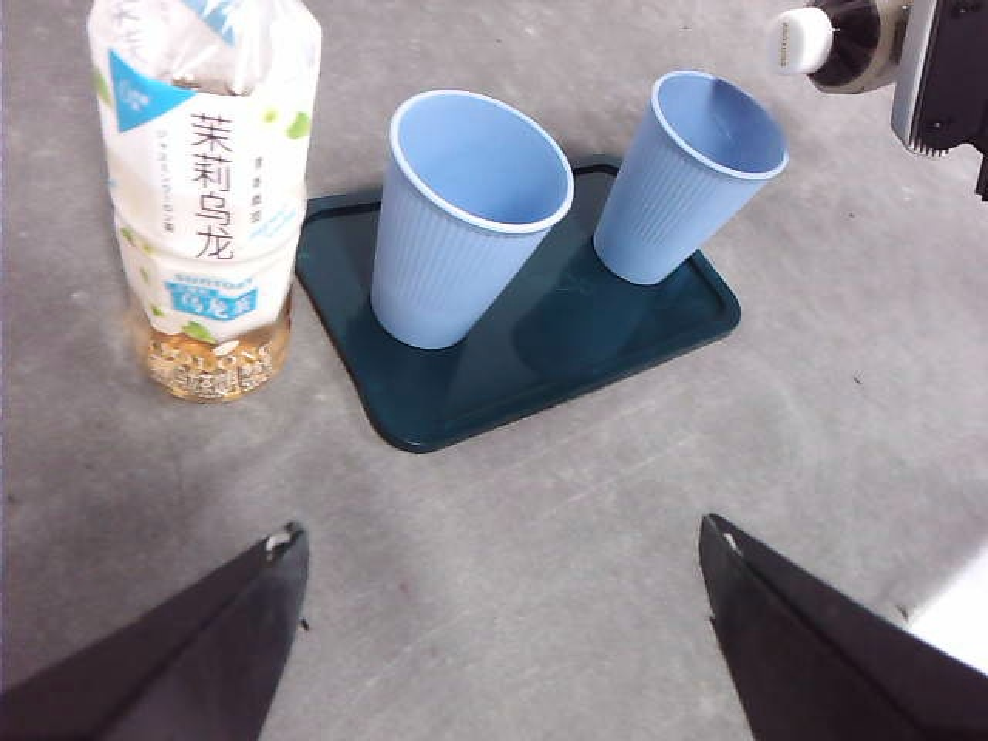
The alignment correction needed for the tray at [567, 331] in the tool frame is 3.5 centimeters right and 4.9 centimeters down.
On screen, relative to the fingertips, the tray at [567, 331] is higher.
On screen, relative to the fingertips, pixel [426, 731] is lower.
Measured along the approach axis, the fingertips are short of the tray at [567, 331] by 28.4 centimeters.
